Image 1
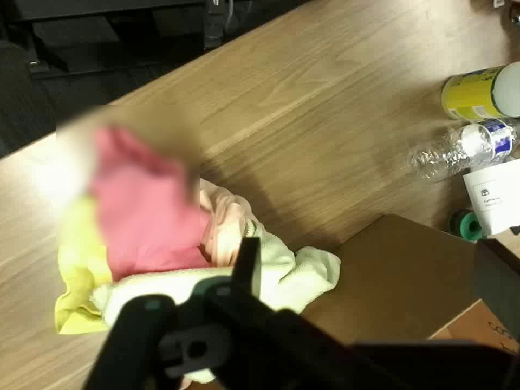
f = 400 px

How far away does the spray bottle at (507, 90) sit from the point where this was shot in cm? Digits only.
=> 48.4
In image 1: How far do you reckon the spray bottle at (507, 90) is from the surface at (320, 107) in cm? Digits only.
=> 24.3
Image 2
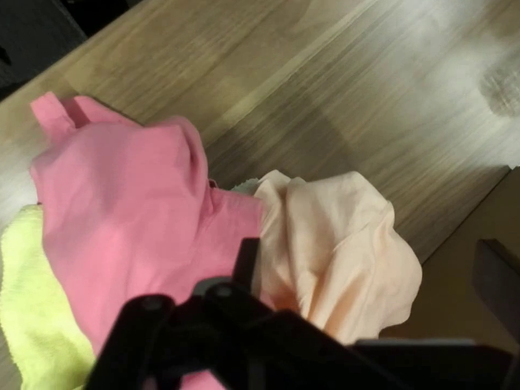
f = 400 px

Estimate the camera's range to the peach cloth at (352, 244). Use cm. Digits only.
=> 22.4
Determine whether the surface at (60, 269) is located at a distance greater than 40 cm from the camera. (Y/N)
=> N.
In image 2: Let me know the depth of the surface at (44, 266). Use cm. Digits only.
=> 26.1
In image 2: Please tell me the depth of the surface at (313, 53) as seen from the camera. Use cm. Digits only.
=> 34.6
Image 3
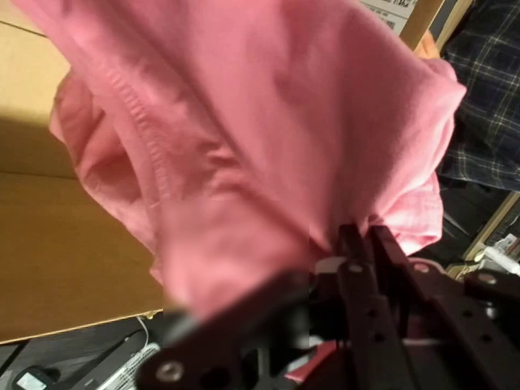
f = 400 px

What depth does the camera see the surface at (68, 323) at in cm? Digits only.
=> 37.1
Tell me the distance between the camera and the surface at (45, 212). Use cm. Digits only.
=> 48.0
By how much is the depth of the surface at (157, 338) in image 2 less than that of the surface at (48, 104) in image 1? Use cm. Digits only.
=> 110.4
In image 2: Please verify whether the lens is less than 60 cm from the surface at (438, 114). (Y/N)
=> Y.
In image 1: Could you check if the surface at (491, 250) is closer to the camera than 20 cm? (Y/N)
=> Y.
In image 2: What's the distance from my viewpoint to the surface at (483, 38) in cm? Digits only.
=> 36.9
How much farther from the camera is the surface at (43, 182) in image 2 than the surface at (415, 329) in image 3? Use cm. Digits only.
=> 11.6
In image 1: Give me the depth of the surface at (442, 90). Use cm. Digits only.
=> 58.7
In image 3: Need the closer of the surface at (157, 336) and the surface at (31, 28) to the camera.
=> surface at (31, 28)
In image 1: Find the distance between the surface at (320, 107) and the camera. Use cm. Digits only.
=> 56.2
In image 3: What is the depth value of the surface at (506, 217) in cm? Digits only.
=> 185.6
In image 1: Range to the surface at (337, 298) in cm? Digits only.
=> 51.3
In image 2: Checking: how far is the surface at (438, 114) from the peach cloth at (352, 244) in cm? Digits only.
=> 21.1
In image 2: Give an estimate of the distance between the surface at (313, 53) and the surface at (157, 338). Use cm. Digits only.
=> 30.3
